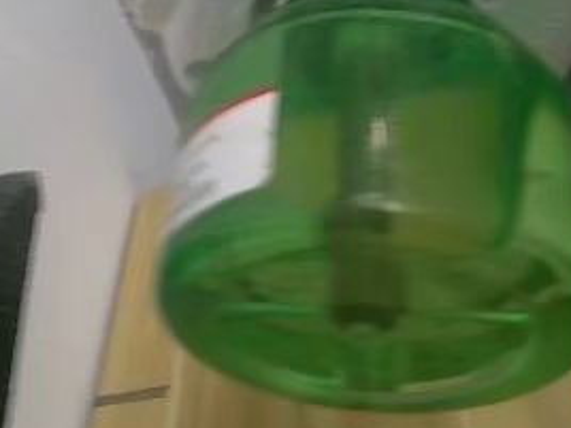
Pick the nearer of pixel (263, 380) and pixel (429, 207).
Answer:
pixel (429, 207)
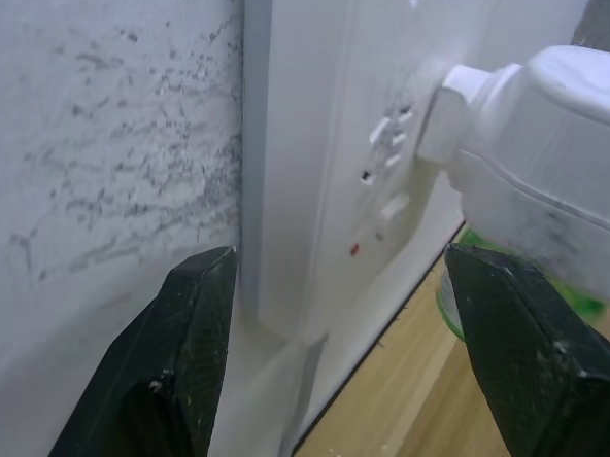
Pick the nearer of pixel (232, 120) and pixel (469, 451).
Answer:
pixel (232, 120)
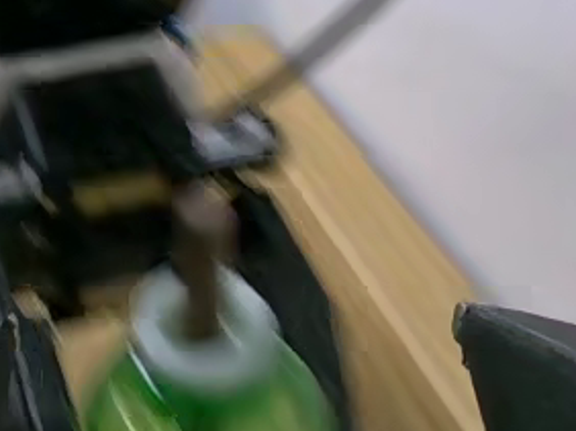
Pick the nearer of pixel (184, 186) and pixel (348, 195).
Answer:
pixel (184, 186)
